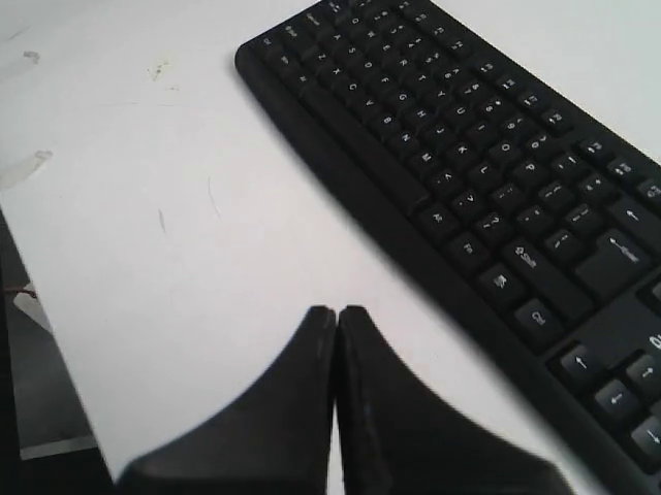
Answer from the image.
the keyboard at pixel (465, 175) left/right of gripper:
Right
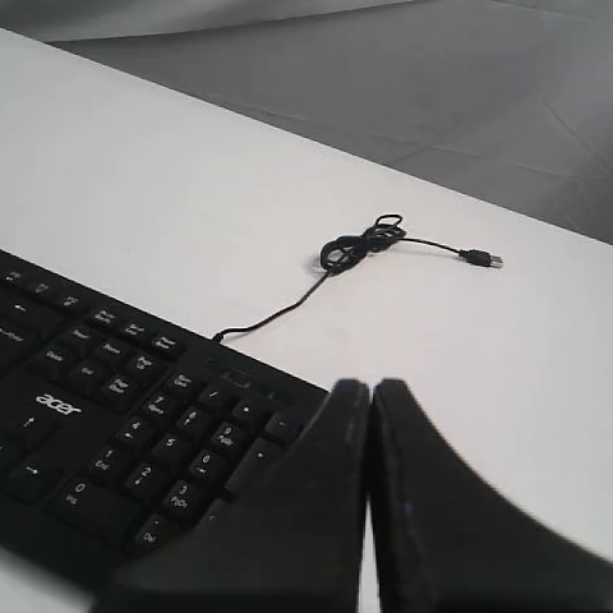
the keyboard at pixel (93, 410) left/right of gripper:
Left
